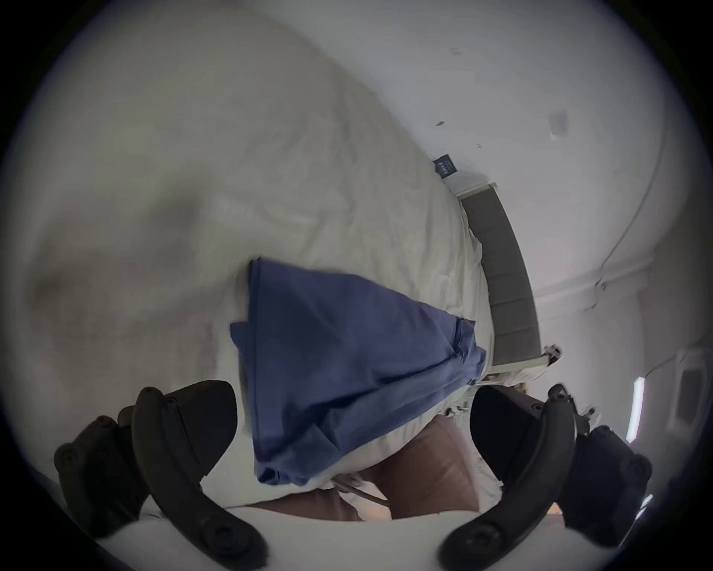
Prompt: Measured from the camera, is the shirt at <339, 356> farther than the spot at pixel <426, 195>? Write 1 for yes and 0 for no.
Response: 0

Prompt: Please tell me the depth of the spot at pixel <528, 317> as seen from the camera. [mm] Digits only.
Response: 856

Prompt: I want to know how far the spot at pixel <478, 221> is from the camera. [mm] Digits only.
Response: 1176

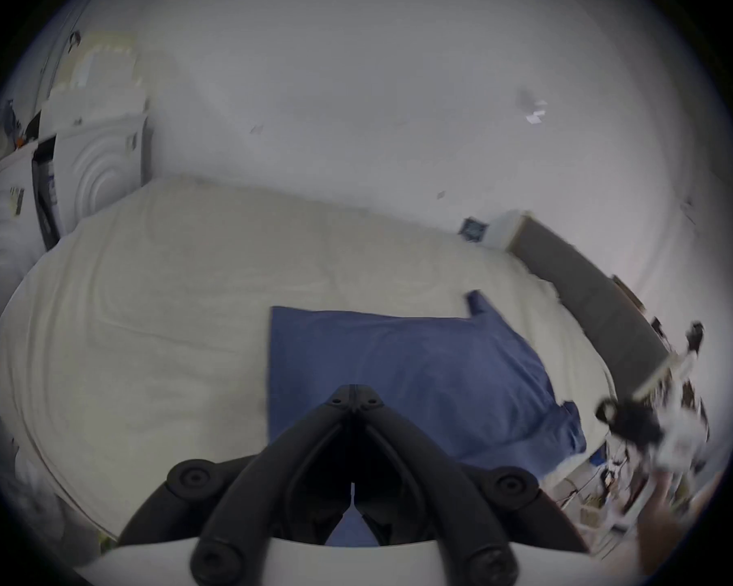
Prompt: Measured from the camera, is the spot at pixel <354, 179> farther than the blue short-sleeved shirt at <412, 367>? Write 1 for yes and 0 for no.
Response: 1

Prompt: Please tell me the depth of the spot at pixel <195, 273> as seen from the camera. [mm] Digits only.
Response: 367

Prompt: I want to know how far the spot at pixel <401, 167> is from the camera. [mm] Digits only.
Response: 1020

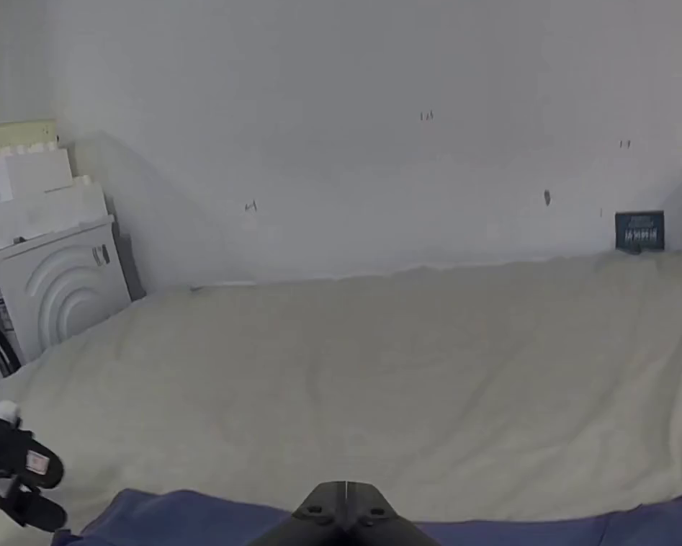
Prompt: Measured from the camera, is the spot at pixel <425, 114> farther than the spot at pixel <327, 236>? Write 1 for yes and 0 for no.
Response: 0

Prompt: Please tell me the depth of the spot at pixel <99, 428> as seen from the camera. [mm] Digits only.
Response: 568

Prompt: I want to know how far the dark sign at <637, 229> is from the camera. [mm] Digits only.
Response: 1064

